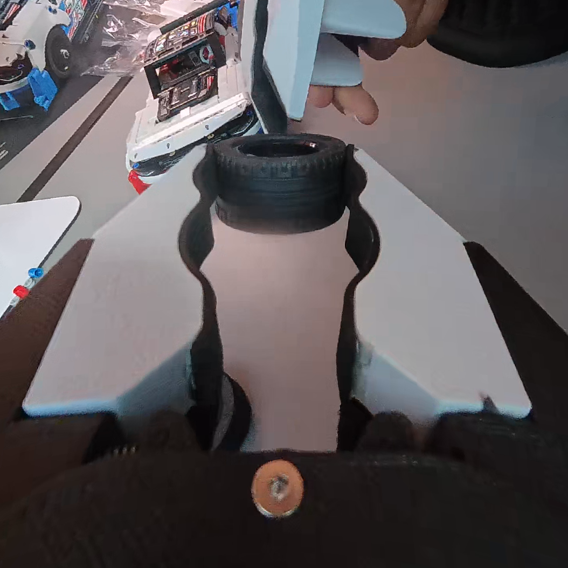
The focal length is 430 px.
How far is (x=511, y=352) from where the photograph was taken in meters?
0.074

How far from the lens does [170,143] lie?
0.300 m

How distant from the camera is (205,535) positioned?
0.174 ft

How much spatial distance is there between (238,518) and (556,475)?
0.040 m

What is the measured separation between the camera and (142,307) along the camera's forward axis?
0.080 m

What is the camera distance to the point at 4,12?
473 mm

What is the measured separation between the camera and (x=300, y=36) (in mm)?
137

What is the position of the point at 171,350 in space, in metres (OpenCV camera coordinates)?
(-0.018, 0.009, 0.074)

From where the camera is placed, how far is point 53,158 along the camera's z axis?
0.489 meters

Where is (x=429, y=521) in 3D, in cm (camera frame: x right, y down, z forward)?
(1.6, 2.5, 5.4)

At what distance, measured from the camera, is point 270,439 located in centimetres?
20.2

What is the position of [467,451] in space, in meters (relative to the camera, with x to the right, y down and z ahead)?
(0.024, 0.021, 0.064)

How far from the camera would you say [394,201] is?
10.3 cm
